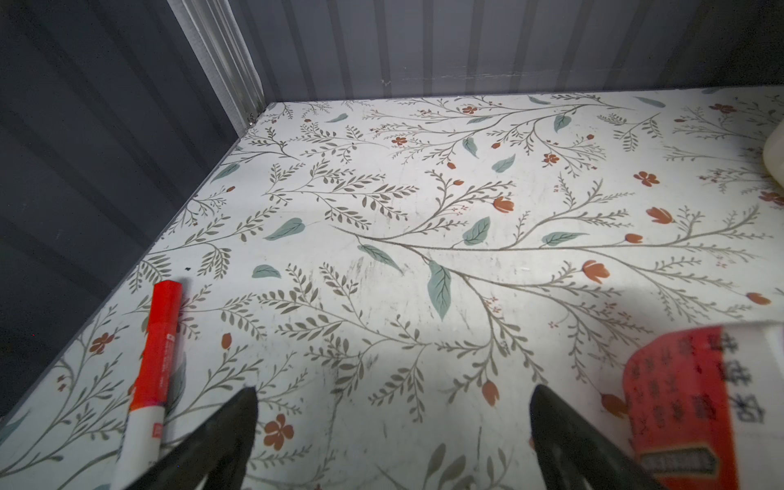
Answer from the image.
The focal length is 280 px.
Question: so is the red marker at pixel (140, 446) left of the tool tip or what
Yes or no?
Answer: yes

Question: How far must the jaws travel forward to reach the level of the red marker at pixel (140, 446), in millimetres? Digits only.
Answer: 15

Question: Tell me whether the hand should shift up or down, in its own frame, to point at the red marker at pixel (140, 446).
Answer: down

